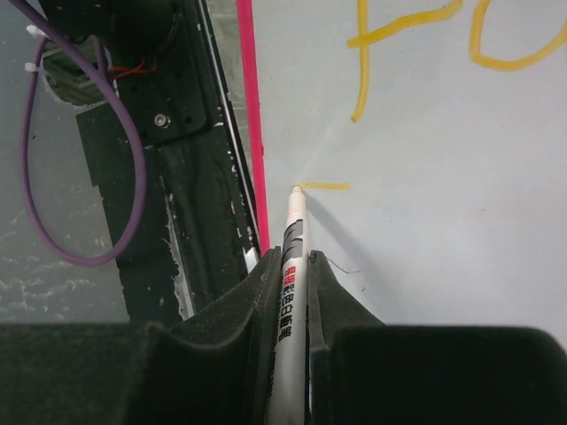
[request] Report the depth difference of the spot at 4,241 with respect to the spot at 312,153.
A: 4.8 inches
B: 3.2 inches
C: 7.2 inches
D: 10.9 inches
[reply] C
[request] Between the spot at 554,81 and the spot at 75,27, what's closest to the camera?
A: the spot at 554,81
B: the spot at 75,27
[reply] A
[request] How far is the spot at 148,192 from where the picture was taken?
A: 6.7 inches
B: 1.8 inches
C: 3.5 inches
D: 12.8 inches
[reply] D
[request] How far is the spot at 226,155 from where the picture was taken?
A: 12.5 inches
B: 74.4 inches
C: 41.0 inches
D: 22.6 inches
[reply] A
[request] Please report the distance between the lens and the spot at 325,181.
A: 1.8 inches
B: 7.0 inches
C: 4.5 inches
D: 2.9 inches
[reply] B
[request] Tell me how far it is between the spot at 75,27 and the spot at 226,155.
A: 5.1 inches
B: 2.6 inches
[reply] A
